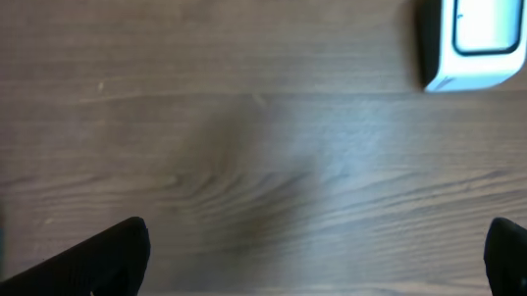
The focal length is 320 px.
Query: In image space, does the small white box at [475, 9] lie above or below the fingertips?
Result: above
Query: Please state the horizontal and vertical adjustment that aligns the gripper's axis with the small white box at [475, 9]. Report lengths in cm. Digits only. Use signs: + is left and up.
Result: (-15.7, 3.8)
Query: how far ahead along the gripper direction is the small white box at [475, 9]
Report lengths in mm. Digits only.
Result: 250
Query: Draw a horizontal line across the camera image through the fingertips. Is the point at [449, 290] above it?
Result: no
